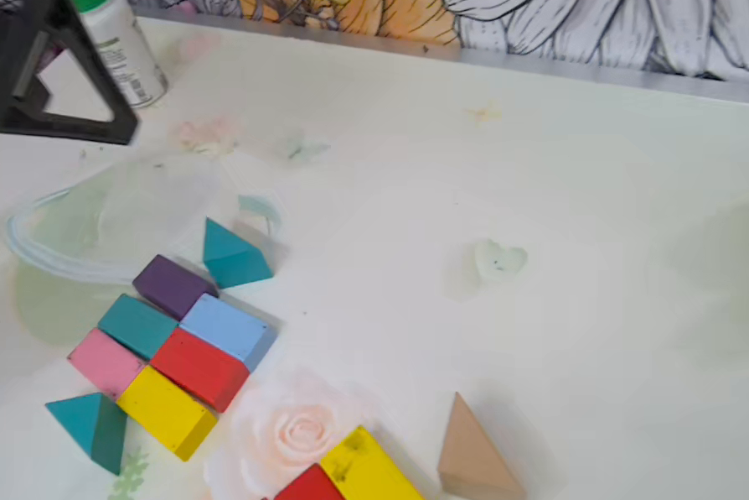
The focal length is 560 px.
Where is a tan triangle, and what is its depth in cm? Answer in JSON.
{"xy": [474, 472], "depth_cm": 26.1}
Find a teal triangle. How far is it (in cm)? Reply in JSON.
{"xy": [89, 417], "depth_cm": 33.3}
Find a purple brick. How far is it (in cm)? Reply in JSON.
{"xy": [167, 283], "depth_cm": 39.1}
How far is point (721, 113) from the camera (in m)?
0.37
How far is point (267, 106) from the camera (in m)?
0.50
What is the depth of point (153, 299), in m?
0.39
